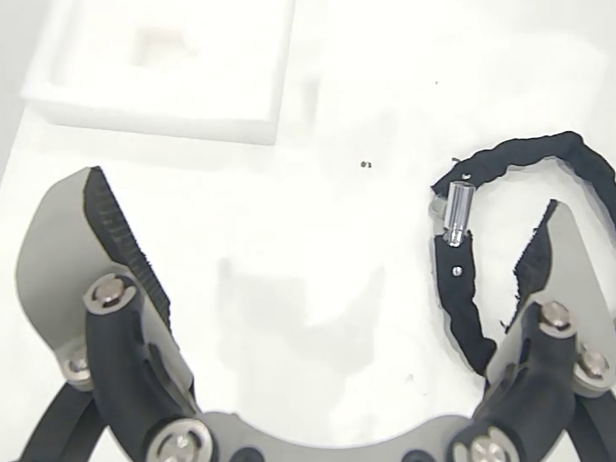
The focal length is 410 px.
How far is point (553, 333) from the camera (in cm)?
8.0
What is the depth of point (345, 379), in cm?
30.2
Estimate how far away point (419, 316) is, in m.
0.317
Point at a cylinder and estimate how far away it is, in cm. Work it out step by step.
Position in the image: (455, 213)
Opposite edges: (451, 246), (462, 181)
Span in pixels = sqrt((462 - 451)^2 + (246 - 181)^2) = 66 px
Actual span ≈ 5.0 cm
Depth = focal length * actual span / span in pixels = 410 * 5.0 / 66 = 31.1 cm
